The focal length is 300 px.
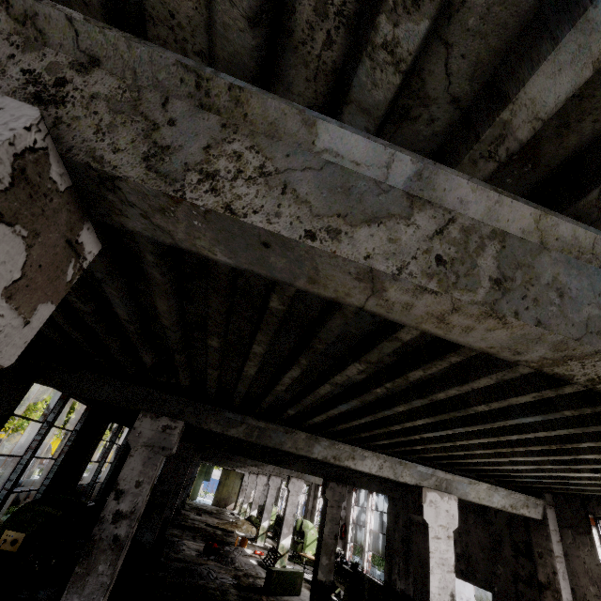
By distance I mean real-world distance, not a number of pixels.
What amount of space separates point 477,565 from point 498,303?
11.1 meters

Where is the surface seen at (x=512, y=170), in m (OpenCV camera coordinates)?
(0.96, -0.59, 1.36)

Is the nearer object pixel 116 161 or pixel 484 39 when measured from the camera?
pixel 116 161

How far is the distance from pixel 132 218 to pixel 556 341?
163 cm

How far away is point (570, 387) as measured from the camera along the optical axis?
8.48ft

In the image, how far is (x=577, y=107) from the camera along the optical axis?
1.12 metres

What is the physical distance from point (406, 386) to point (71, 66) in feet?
13.1

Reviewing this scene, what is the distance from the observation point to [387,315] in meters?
1.23

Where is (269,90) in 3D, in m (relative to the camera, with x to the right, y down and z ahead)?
(-0.13, -0.91, 1.30)

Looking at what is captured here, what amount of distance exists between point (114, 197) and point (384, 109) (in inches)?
39.7

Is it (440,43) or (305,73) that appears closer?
(440,43)

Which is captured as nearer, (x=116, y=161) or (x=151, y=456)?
(x=116, y=161)

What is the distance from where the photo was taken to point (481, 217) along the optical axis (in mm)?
1106

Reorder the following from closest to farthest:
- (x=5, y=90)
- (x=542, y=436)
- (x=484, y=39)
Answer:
(x=5, y=90), (x=484, y=39), (x=542, y=436)

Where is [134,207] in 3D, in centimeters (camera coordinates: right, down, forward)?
(-56, -32, 101)

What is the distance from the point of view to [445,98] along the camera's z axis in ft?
3.90

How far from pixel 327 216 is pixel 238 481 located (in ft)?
140

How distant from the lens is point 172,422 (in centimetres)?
577

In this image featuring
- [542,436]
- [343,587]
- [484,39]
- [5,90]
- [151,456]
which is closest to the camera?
[5,90]

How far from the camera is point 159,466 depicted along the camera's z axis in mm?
5539

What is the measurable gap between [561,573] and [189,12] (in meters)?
10.4

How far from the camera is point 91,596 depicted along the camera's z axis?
4.43m

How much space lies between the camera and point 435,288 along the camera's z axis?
1041 millimetres
